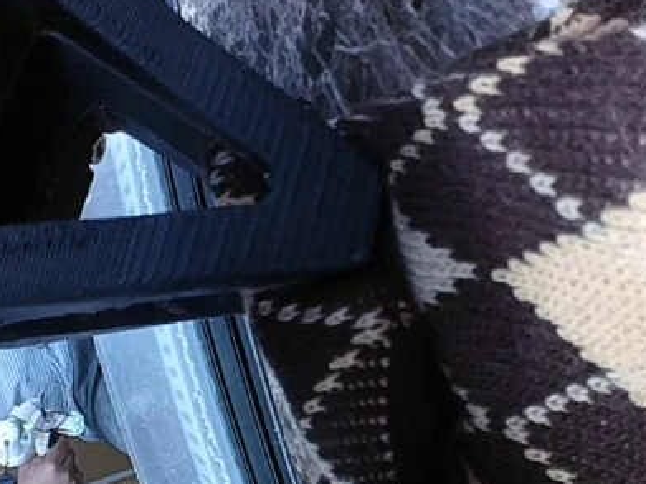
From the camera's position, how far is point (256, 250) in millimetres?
64

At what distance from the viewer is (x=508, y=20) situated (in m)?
0.064

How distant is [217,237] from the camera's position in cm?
6.3

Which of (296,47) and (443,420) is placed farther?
(296,47)

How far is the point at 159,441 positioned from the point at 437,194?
0.342 meters

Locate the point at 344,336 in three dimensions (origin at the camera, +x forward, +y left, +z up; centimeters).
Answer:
(6.9, -0.3, -1.2)

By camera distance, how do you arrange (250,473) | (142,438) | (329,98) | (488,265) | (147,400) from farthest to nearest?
1. (142,438)
2. (147,400)
3. (250,473)
4. (329,98)
5. (488,265)

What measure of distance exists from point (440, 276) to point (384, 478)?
26 millimetres

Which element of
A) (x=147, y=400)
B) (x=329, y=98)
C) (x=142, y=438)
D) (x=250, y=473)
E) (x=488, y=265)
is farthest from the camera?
(x=142, y=438)

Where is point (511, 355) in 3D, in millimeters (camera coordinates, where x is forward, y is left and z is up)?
(63, -22, -13)

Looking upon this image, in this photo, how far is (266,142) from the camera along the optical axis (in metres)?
0.066

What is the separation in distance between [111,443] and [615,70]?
100.4 centimetres

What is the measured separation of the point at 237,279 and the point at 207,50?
0.028 m

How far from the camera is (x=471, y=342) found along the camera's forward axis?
68 millimetres

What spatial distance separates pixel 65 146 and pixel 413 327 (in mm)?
73

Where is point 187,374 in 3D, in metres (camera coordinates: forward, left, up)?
(0.228, 0.057, -0.054)

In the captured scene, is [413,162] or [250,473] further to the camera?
[250,473]

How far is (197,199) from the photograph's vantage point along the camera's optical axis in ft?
0.594

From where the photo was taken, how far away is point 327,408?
2.69 inches

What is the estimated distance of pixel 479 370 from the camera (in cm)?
6.8

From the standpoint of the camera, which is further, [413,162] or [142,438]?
[142,438]

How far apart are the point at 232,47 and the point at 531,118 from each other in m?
0.100

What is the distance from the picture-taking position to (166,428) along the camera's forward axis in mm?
312
